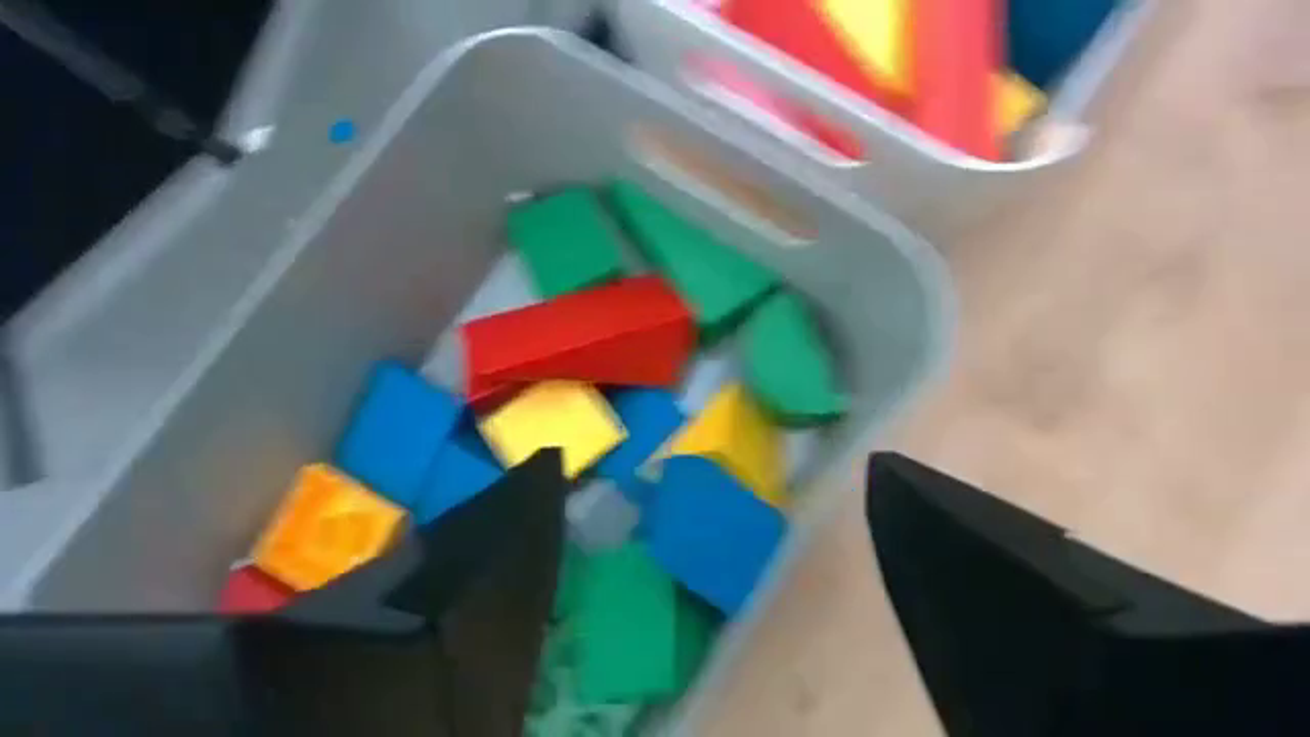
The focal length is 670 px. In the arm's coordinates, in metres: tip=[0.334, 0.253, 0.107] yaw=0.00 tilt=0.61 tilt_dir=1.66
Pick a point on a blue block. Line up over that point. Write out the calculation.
Blue block: at (713, 537)
Spot straight below the gripper: (716, 511)
Error right in the picture ~ -0.001 m
Error up in the picture ~ -0.006 m
Picture right, in the arm's axes = (cos(yaw), sin(yaw)) = (cos(0.00), sin(0.00)) = (1.000, 0.000)
Picture up, in the arm's axes = (-sin(yaw), cos(yaw)) = (0.000, 1.000)
Move = error right * picture right + error up * picture up = -0.001 * (1.000, 0.000) + (-0.006) * (0.000, 1.000) = (-0.001, -0.006) m
Goal = tip + move = (0.334, 0.253) + (-0.001, -0.006) = (0.333, 0.247) m
Length of the move = sqrt((-0.001)**2 + (-0.006)**2) = 0.006 m
Lined up before moving (within 0.02 m)? 0.006 < 0.02, so yes
